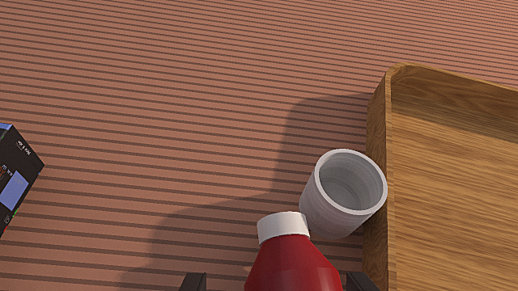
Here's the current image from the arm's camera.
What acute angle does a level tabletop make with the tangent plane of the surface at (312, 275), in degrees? 9
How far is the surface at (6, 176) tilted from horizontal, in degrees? 90
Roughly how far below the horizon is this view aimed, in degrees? 54
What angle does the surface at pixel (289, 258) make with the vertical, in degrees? 57
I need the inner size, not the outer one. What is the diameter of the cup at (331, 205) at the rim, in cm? 4.1
